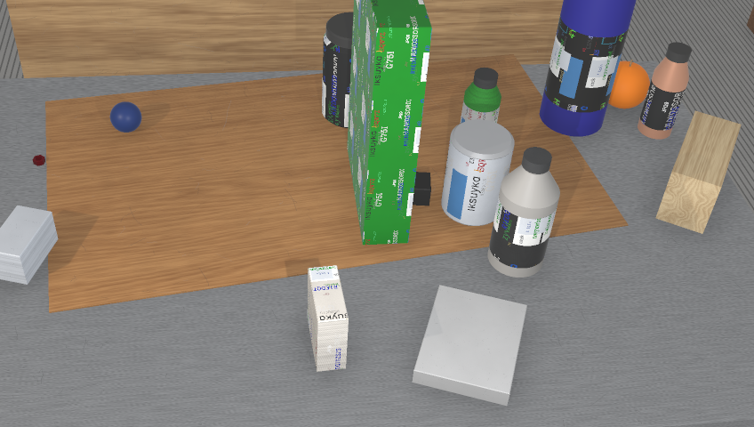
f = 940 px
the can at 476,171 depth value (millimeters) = 1062
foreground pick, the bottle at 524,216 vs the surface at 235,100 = bottle at 524,216
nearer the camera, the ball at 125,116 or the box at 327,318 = box
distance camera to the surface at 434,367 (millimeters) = 937
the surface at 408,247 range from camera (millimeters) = 1089
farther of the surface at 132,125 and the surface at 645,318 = surface at 132,125
